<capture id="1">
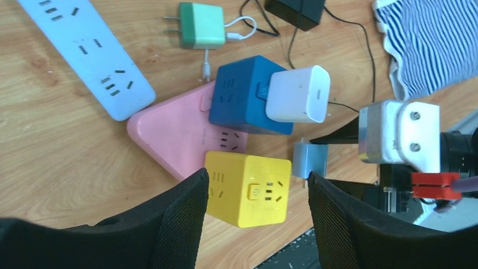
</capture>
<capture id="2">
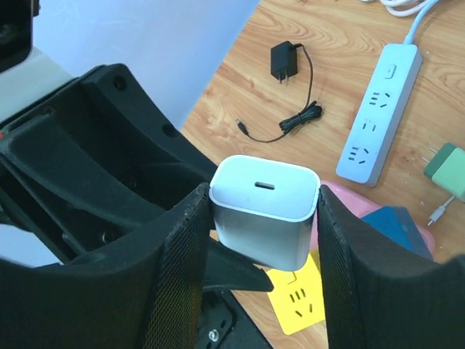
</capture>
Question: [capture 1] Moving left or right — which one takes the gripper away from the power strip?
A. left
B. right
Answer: B.

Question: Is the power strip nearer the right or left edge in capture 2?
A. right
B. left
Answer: A.

